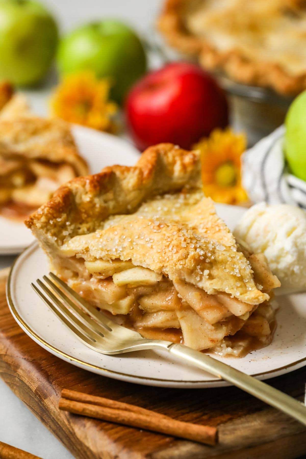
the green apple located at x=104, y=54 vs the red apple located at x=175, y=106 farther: the green apple
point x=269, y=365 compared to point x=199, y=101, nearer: point x=269, y=365
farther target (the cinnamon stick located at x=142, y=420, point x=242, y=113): point x=242, y=113
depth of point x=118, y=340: 395 millimetres
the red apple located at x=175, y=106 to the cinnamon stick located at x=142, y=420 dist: 358 millimetres
